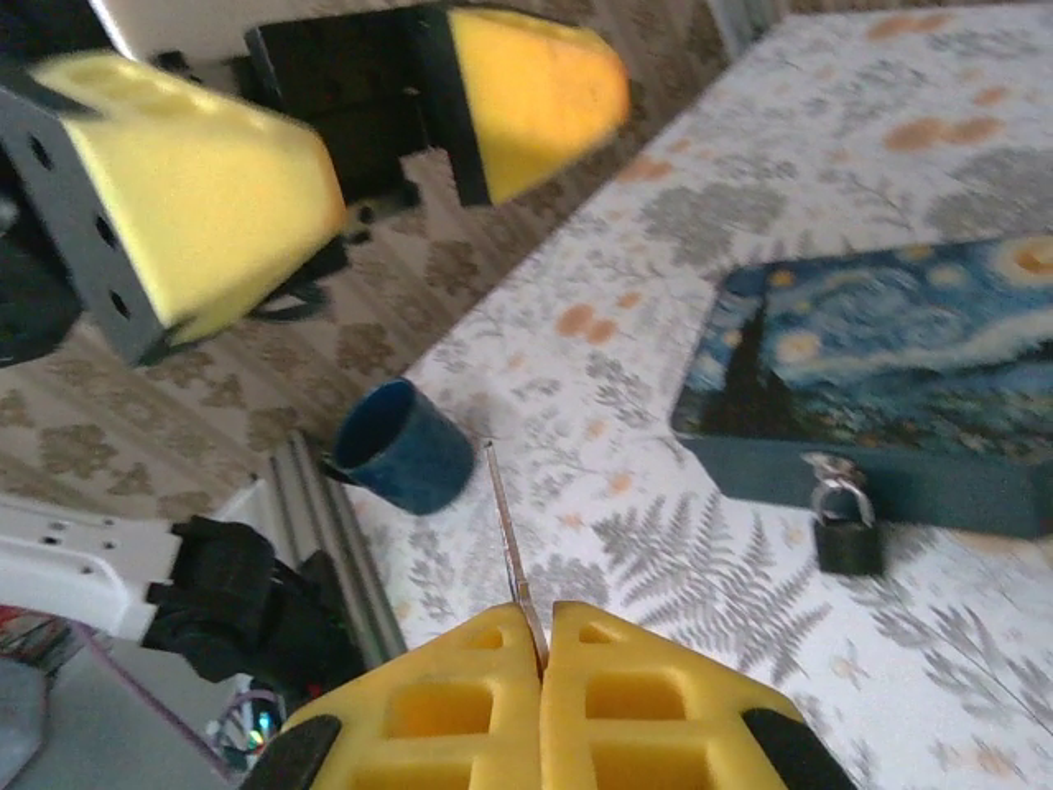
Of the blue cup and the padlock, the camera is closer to the padlock.
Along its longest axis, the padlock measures 0.05 metres.
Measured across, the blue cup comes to 0.11 metres.
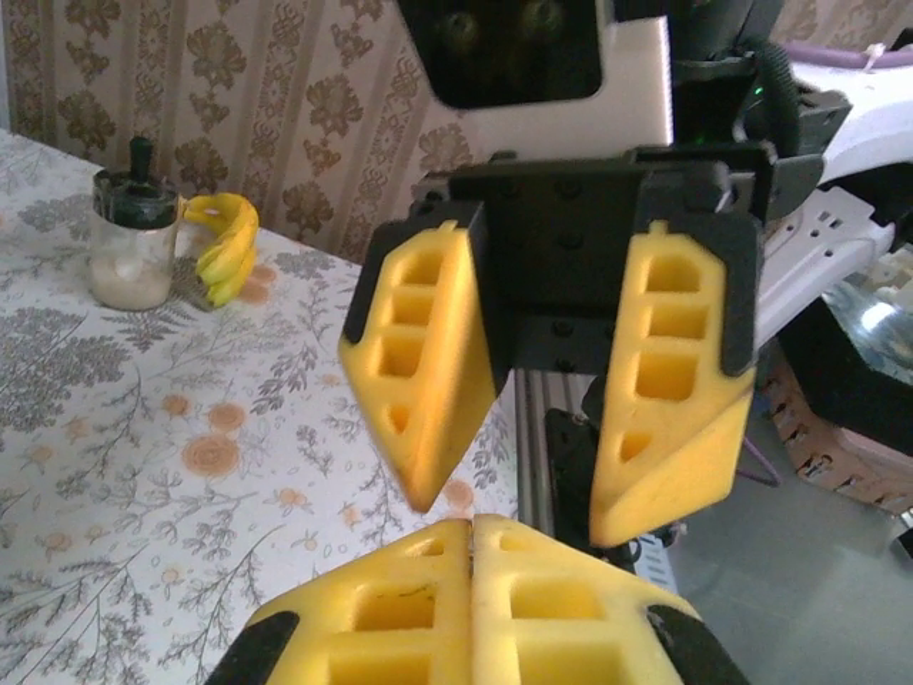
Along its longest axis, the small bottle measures 0.15 metres.
